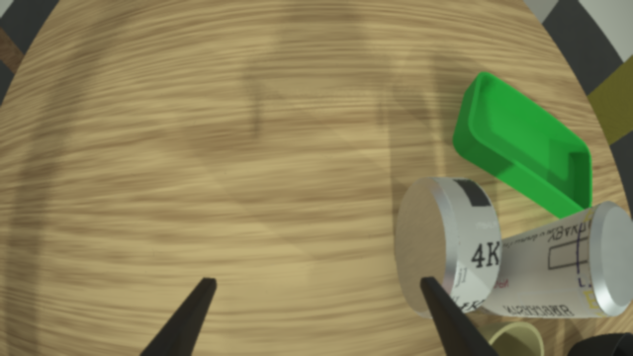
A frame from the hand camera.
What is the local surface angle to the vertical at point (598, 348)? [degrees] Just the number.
3
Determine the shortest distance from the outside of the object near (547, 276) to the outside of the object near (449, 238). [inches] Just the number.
0.3
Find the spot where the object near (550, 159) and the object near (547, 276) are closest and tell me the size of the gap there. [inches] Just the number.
2.7
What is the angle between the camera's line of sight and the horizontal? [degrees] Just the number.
69
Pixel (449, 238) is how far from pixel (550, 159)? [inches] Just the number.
8.8
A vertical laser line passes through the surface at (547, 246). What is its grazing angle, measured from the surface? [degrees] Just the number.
0
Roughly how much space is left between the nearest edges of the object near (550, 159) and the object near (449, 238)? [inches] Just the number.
2.3
